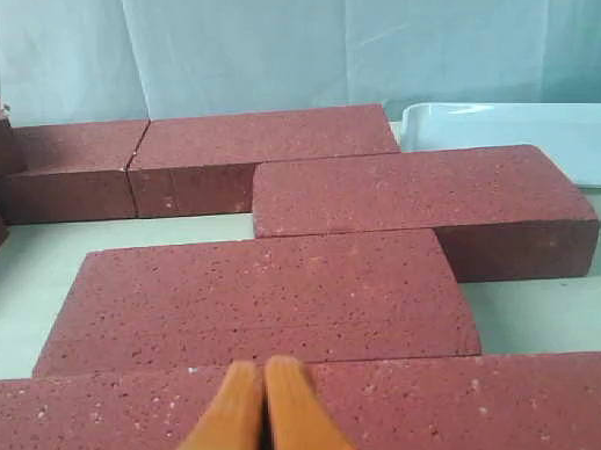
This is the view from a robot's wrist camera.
To grasp the brick at (509, 217), the jaws have to slide right.
The forward offset of the brick at (509, 217) from the gripper's fingertips along the gripper's pointing direction is 268 mm.
